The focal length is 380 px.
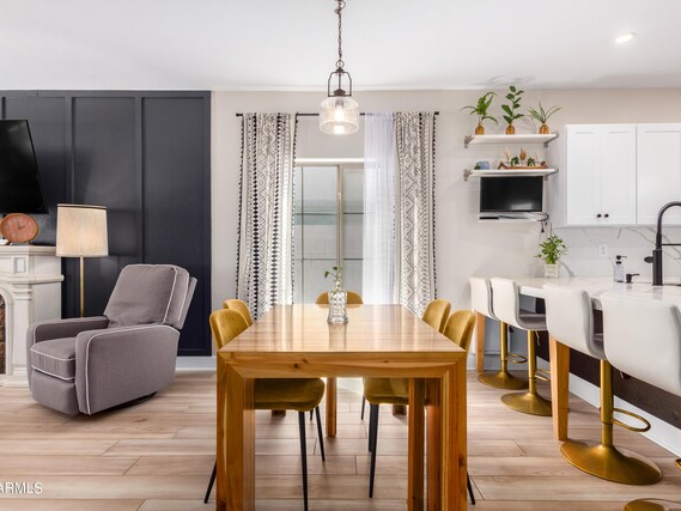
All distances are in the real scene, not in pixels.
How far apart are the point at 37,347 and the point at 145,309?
2.38 feet

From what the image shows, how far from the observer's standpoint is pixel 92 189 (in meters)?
3.79

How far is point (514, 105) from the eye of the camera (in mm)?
3639

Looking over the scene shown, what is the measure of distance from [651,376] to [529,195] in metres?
2.53

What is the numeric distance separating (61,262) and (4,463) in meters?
2.16

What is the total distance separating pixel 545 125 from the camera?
359 centimetres

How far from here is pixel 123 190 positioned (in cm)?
379

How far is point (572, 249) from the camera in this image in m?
3.76

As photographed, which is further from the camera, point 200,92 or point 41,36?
point 200,92

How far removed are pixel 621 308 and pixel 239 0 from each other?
2780 mm

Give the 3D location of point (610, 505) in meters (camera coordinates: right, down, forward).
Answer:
(1.23, 1.14, 1.71)

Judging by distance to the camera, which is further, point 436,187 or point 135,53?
point 436,187

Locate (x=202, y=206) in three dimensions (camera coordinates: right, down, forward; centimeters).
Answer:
(-139, -49, 380)

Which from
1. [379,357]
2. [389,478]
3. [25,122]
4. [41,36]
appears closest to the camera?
[379,357]

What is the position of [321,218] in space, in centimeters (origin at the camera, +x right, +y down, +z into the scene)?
(-20, -39, 397)

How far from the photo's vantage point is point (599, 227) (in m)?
3.73

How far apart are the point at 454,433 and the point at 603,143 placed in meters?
3.33

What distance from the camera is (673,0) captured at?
2472mm

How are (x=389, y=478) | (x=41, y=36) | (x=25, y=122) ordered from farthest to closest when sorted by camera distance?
(x=25, y=122)
(x=41, y=36)
(x=389, y=478)

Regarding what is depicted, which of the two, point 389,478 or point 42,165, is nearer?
point 389,478

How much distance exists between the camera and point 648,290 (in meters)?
2.38

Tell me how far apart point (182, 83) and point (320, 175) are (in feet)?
5.20

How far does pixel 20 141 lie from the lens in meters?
3.53
